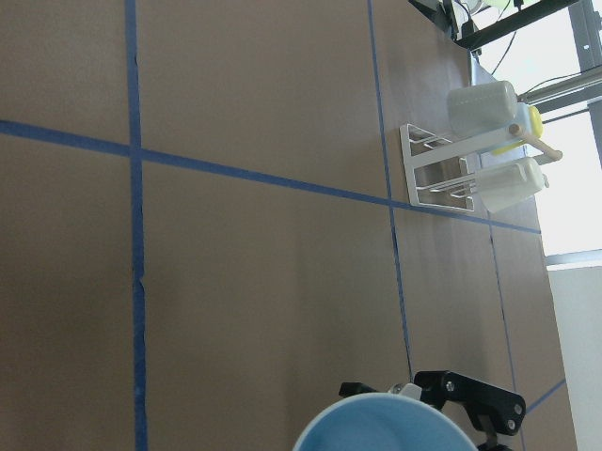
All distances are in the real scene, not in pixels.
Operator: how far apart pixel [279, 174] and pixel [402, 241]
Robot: approx 25.7 cm
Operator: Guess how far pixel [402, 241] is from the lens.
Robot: Close to 65.1 cm.
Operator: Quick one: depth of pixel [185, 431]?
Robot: 34.8 cm.
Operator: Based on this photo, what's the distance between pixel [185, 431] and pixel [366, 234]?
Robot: They're about 33.5 cm apart.
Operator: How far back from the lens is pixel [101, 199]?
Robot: Depth: 33.0 cm.
